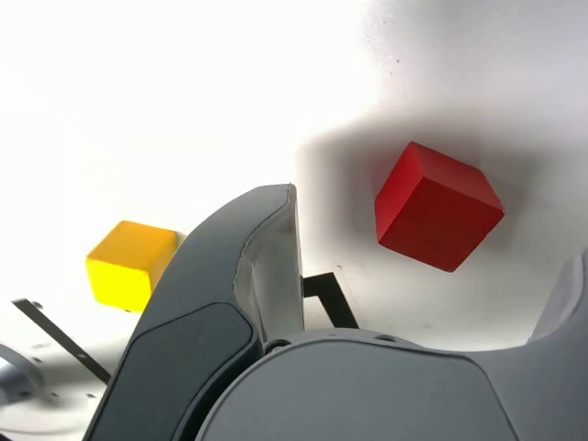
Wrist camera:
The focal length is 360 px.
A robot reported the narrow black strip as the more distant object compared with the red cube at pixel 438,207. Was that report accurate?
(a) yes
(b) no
(a) yes
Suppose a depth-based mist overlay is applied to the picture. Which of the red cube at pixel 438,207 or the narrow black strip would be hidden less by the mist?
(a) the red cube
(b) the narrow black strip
(a) the red cube
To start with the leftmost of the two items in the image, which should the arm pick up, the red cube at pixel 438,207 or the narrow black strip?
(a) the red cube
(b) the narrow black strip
(b) the narrow black strip
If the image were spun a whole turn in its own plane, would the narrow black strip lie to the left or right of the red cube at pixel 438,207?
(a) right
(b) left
(b) left
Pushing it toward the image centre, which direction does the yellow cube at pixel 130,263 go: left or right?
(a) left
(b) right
(b) right
